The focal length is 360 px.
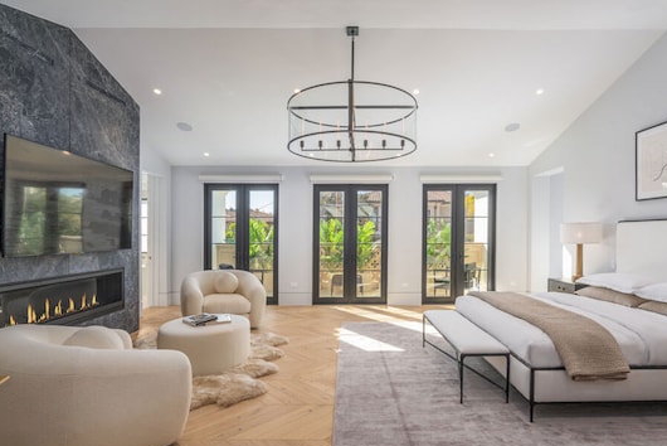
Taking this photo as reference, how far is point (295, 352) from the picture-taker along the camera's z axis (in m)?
3.85

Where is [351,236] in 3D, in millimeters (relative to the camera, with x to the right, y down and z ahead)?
(346, 247, 6488)

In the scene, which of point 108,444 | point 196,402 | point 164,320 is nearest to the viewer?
point 108,444

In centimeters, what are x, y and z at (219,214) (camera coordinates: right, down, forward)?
(-203, -13, 670)

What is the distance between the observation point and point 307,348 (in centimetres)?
397

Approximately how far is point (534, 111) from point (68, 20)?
5242 mm

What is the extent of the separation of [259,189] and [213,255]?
1.45m

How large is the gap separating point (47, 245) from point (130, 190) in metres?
1.44

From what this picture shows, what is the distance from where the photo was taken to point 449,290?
6401 millimetres

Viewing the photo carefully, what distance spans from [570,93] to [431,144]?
197 centimetres

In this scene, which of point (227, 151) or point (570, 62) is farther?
point (227, 151)

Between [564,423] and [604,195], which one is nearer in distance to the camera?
[564,423]

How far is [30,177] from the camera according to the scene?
338 cm

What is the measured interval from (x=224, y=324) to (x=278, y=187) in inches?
140

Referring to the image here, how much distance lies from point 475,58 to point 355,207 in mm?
3193

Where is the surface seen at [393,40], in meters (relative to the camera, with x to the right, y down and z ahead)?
(0.62, -1.85, 3.72)

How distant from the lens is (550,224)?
20.2ft

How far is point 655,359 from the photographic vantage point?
87.6 inches

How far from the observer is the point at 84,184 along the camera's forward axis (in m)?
4.01

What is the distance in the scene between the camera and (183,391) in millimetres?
2041

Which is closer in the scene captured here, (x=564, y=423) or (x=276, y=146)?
(x=564, y=423)

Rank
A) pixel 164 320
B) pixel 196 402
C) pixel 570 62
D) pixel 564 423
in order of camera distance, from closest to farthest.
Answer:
pixel 564 423 → pixel 196 402 → pixel 570 62 → pixel 164 320

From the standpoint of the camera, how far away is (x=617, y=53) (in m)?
3.79
